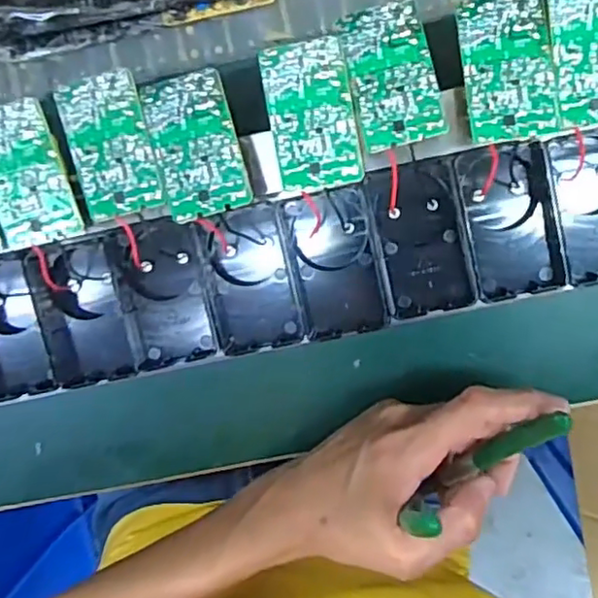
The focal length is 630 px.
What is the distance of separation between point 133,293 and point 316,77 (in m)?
0.142

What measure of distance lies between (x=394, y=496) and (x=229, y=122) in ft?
0.656

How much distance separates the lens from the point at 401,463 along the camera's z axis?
1.051 ft

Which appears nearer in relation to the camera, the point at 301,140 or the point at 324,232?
the point at 301,140

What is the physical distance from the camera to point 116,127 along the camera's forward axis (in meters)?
0.287

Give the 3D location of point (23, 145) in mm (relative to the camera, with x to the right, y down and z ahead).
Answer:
(-125, -70, 290)

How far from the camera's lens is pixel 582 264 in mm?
297

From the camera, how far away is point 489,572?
1.175 metres

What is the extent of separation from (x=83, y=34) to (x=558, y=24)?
0.253 metres

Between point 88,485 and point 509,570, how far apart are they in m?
0.972

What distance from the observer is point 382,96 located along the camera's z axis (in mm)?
272

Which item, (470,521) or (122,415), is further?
(122,415)

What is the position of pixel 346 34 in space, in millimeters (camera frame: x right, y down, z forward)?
(21, -118, 272)

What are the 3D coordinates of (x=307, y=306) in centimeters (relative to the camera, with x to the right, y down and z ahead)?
(0.4, 0.3, 31.7)

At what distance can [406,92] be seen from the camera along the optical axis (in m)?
0.270

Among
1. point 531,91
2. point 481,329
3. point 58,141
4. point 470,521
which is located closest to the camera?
point 531,91

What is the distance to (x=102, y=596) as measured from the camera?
0.383 m

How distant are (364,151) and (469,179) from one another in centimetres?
5.9

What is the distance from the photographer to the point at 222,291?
32.0 centimetres

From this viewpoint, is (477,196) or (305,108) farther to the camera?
(477,196)

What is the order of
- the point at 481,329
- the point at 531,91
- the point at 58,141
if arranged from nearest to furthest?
the point at 531,91, the point at 58,141, the point at 481,329

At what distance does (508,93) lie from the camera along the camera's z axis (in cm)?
26.0

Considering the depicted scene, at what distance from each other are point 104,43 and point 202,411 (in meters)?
0.226
